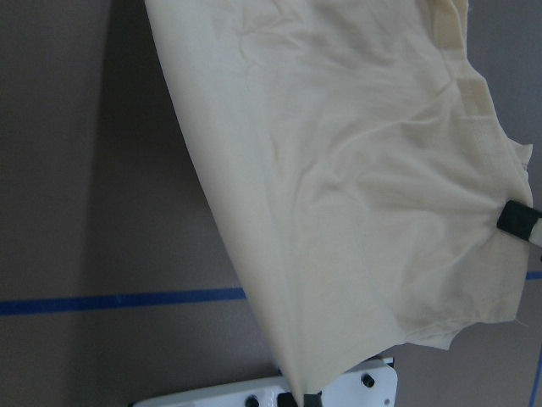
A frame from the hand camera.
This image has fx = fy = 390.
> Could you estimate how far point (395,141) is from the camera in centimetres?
34.9 cm
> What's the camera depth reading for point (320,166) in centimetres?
32.0 cm
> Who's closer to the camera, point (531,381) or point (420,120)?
point (420,120)
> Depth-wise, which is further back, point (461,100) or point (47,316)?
point (461,100)
